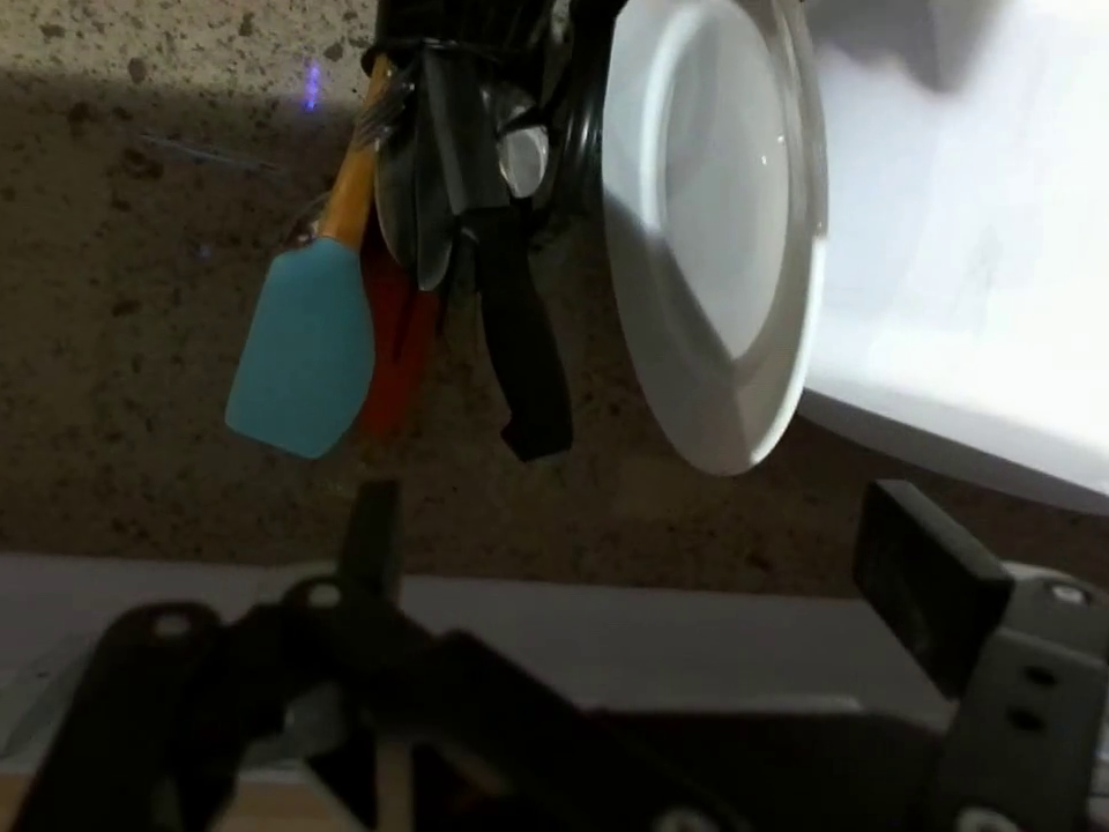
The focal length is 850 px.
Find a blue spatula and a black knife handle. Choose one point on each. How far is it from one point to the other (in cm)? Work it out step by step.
Blue spatula: pixel (305, 347), depth ≈ 35.7 cm
Black knife handle: pixel (526, 335), depth ≈ 35.7 cm
Gap in the image plane ≈ 9.3 cm
Depth gap = 35.7 - 35.7 = 0.0 cm
Total distance = √(gap in the image plane² + depth gap²) = √(9.3² + 0.0²) = 9.3 cm
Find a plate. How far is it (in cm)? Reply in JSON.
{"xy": [723, 184], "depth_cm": 34.1}
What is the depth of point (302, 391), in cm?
35.3
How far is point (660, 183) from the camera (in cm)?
40.2
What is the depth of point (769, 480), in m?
0.503
